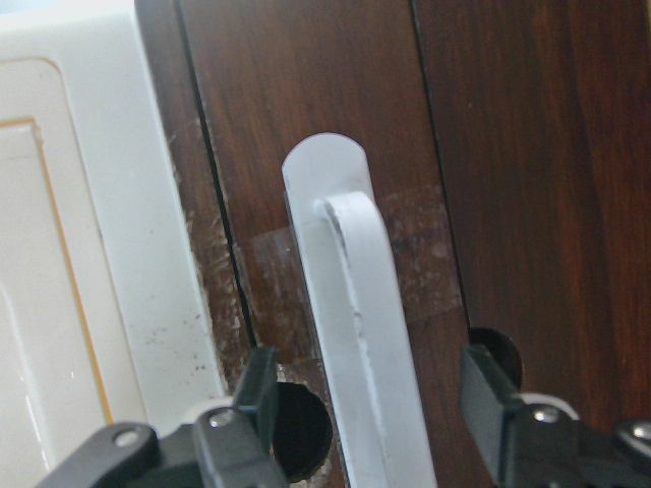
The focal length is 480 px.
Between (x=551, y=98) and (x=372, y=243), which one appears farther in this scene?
(x=551, y=98)

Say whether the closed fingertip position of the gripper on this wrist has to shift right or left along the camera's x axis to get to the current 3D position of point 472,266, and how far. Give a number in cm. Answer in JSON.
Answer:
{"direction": "right", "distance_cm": 4.1}

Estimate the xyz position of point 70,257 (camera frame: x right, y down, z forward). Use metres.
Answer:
(-0.088, 0.005, 0.159)

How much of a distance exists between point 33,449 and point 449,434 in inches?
5.81

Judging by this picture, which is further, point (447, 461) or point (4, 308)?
point (447, 461)

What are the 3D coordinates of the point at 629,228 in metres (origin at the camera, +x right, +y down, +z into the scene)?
(0.120, -0.006, 0.192)

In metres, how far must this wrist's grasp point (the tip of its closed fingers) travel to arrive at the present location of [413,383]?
0.023

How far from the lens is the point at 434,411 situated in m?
0.181

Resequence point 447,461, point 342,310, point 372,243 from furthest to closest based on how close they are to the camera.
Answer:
point 447,461
point 342,310
point 372,243

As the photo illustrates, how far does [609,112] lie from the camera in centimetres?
18.8

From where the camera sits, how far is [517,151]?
182 millimetres

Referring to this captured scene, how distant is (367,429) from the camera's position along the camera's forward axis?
6.50 inches

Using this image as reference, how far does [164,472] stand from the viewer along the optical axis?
97 millimetres

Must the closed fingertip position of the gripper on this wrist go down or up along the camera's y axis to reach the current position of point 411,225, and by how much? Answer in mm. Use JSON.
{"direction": "up", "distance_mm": 45}

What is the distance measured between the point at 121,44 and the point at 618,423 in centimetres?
17.7

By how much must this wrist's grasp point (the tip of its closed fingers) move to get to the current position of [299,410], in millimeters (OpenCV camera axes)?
(-24, 22, 11)

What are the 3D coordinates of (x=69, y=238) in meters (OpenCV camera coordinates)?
(-0.088, -0.001, 0.159)

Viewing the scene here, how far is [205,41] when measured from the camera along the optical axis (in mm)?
159

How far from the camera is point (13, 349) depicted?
0.516 ft

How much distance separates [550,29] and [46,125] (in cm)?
18.5

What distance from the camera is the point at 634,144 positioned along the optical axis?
19.1 centimetres

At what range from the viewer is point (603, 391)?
0.195m

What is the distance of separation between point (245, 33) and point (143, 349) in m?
0.114

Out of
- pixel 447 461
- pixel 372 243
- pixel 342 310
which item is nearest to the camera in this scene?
pixel 372 243

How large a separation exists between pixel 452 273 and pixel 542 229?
41 mm

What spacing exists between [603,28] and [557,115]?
0.040 metres
